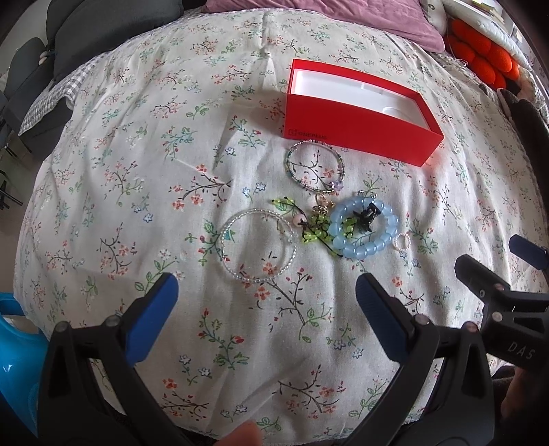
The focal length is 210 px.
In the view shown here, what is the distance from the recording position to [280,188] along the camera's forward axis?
0.192 m

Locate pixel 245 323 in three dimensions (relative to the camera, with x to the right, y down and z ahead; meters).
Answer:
(-0.015, 0.080, 0.142)

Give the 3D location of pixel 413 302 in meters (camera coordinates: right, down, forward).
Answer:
(0.133, 0.078, 0.143)

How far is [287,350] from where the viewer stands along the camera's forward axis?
0.133 metres

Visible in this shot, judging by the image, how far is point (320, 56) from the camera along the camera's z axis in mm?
284

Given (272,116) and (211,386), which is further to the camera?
(272,116)

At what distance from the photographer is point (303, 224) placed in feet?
0.567

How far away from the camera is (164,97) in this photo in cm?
25.1

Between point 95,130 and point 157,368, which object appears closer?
point 157,368

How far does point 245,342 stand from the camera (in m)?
0.135

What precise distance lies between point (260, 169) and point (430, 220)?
0.187 metres

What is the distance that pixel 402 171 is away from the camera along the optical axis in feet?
0.648

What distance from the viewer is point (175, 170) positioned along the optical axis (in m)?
0.195

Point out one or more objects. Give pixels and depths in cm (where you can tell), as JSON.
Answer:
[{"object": "chunky pale-blue bead bracelet", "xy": [365, 227]}, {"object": "open red cardboard box", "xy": [360, 134], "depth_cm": 18.8}]

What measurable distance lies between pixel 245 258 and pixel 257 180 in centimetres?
7.3

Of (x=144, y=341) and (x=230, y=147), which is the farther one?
(x=230, y=147)

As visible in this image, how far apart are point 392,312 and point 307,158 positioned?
0.166 meters

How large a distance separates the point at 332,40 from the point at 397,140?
0.287 metres
